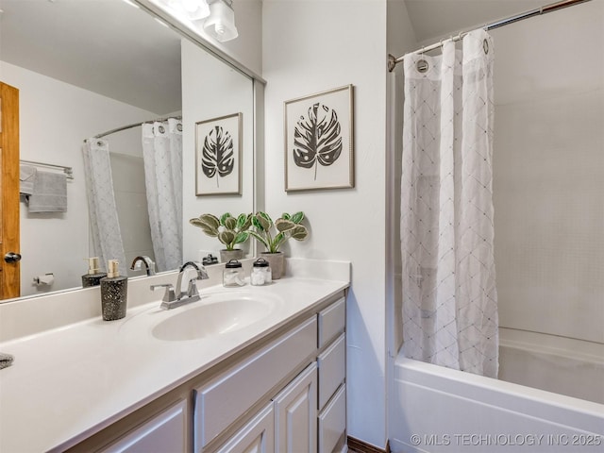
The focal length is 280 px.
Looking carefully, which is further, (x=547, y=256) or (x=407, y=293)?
(x=547, y=256)

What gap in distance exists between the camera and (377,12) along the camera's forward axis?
4.24 feet

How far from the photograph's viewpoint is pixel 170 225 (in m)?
1.18

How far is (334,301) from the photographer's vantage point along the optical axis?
1.25m

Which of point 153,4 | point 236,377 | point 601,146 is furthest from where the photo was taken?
point 601,146

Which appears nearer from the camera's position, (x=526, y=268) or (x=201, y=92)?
(x=201, y=92)

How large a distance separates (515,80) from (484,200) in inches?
49.0

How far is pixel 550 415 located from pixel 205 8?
6.80 ft

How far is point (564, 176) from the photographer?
1.69m

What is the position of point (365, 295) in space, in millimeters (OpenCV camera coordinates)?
(307, 334, 1345)

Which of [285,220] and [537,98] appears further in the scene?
[537,98]

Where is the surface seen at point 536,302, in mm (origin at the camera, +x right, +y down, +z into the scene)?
(1491, 483, 1773)

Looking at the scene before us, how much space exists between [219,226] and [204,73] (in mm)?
738

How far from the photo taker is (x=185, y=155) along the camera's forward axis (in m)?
1.27

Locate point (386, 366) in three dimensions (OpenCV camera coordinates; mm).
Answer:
(399, 662, 1318)

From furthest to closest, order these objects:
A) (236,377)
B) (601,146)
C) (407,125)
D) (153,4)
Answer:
(601,146) > (407,125) > (153,4) > (236,377)

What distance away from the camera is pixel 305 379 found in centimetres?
99

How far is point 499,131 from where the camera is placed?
1.87 m

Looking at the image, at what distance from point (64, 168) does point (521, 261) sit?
7.84 feet

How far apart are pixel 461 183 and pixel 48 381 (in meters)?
1.44

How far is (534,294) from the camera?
1.78 meters

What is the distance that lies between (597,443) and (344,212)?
1.23m

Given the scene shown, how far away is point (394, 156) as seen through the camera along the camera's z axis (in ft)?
4.55
